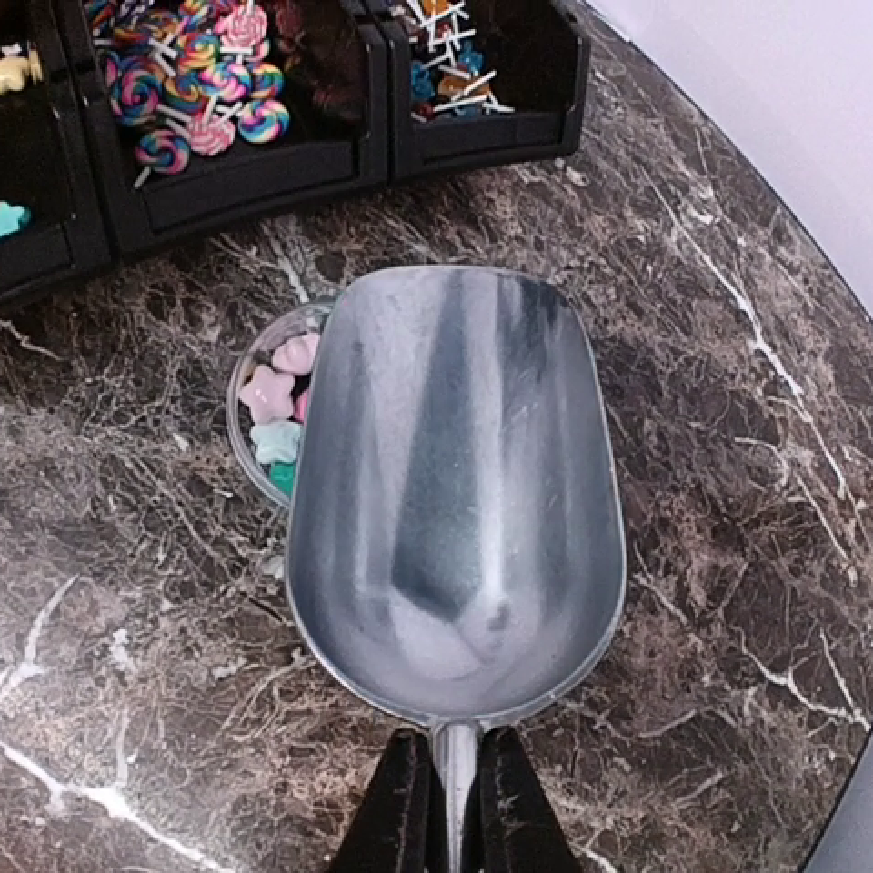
**Question:** When the gripper slides sideways to push the candies, which side of the gripper leads, right or left, from the camera's view?
**Answer:** Left.

**Question:** Which direction, right or left, would the candies travel in this view if relocated to the gripper's other side?
**Answer:** Right.

